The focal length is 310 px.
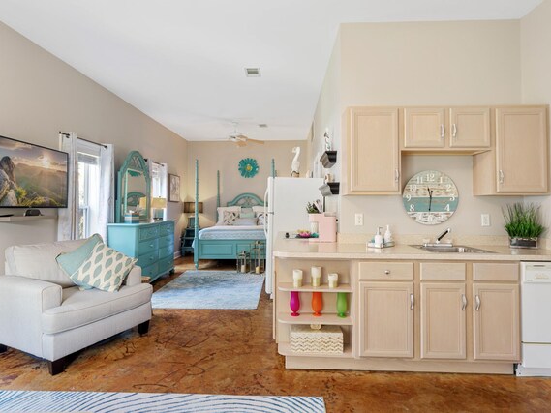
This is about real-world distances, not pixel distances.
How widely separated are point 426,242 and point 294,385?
1634mm

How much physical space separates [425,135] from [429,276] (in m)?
1.14

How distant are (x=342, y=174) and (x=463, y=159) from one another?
1110 mm

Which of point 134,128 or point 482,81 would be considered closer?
point 482,81

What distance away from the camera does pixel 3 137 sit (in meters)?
2.74

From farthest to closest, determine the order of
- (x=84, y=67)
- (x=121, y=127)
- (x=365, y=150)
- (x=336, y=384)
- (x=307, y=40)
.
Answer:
(x=121, y=127) > (x=84, y=67) > (x=307, y=40) > (x=365, y=150) > (x=336, y=384)

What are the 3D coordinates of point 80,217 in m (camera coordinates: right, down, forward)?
(-2.55, 0.14, 4.14)

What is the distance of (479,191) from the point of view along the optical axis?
2717mm

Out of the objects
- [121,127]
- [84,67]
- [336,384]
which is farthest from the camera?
[121,127]

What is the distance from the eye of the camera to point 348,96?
113 inches

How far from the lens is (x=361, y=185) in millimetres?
2611

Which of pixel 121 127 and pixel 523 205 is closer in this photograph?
pixel 523 205

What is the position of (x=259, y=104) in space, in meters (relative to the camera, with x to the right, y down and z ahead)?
(-0.27, -1.66, 5.13)

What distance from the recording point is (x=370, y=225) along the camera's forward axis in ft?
9.36

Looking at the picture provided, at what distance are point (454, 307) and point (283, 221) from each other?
232 centimetres

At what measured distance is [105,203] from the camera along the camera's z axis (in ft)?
14.3

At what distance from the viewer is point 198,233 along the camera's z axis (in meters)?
6.02

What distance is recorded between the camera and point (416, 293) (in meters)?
2.28

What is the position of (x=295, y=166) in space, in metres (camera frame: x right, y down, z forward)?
(0.30, -0.58, 4.60)

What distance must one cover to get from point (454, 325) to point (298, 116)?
444 centimetres

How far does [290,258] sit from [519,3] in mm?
2835

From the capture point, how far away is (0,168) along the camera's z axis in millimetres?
2736

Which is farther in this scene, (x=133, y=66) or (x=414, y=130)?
(x=133, y=66)
